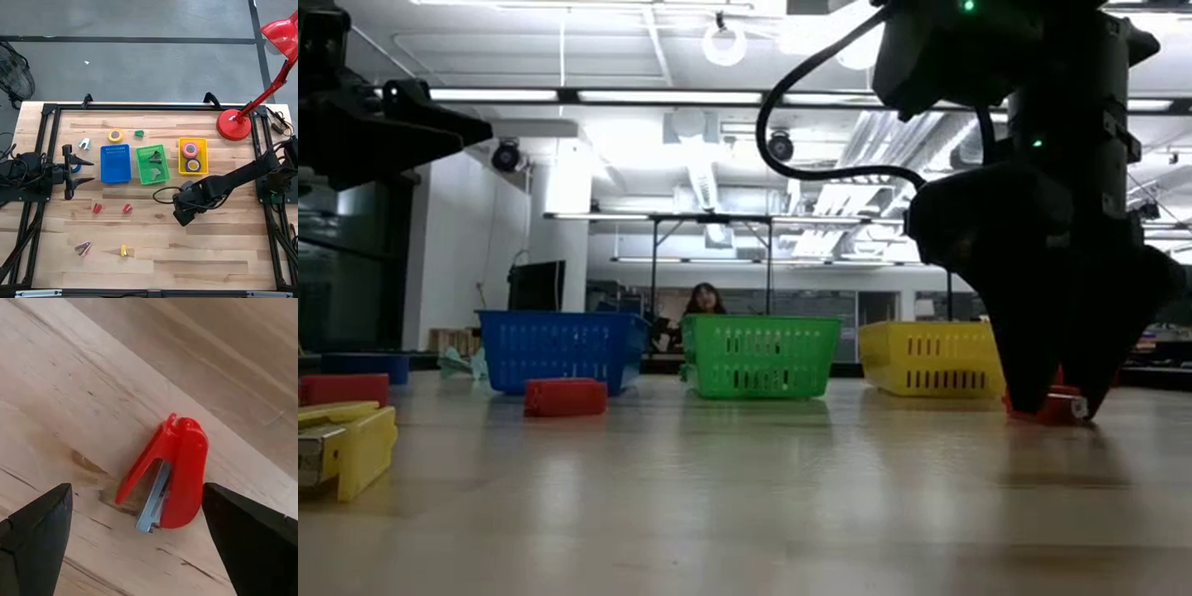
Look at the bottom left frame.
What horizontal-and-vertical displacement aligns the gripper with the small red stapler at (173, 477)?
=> 1.3 cm to the right; 0.7 cm up.
